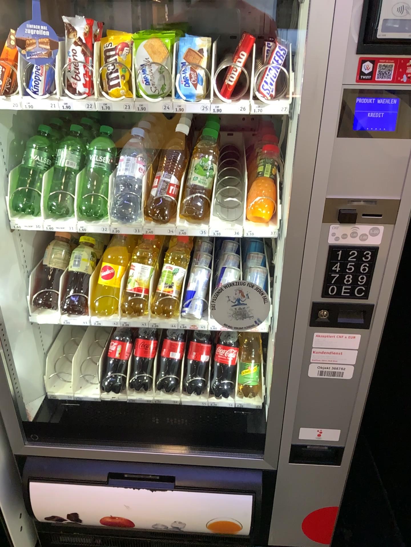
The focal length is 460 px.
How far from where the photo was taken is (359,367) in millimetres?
1013

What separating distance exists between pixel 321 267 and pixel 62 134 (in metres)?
0.74

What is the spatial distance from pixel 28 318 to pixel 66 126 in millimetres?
525

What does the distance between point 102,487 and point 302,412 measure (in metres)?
0.55

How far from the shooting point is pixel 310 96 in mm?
744

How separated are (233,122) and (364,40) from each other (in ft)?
2.64

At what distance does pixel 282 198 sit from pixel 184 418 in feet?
3.69

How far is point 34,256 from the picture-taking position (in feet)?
4.00

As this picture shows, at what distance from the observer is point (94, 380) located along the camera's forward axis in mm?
1377

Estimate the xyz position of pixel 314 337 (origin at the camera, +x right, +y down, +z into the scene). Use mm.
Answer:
(237, 151, 984)

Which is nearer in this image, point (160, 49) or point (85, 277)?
point (160, 49)

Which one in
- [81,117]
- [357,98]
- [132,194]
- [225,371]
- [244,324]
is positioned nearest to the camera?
[357,98]

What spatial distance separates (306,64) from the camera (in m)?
0.72

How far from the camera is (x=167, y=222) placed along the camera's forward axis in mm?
1075

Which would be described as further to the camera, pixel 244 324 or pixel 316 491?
pixel 316 491

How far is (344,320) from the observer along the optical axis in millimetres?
961

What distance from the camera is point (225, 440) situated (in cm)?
133

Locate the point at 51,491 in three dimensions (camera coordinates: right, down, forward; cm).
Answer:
(-40, 58, 119)

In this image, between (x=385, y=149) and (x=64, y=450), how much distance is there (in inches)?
41.3

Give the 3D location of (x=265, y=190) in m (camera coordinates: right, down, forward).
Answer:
(0.15, -0.19, 1.10)

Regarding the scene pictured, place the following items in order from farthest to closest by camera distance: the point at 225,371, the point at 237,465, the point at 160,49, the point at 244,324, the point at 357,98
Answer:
the point at 225,371 → the point at 237,465 → the point at 244,324 → the point at 160,49 → the point at 357,98

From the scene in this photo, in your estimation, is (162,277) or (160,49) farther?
(162,277)

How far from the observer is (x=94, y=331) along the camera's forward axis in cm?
140
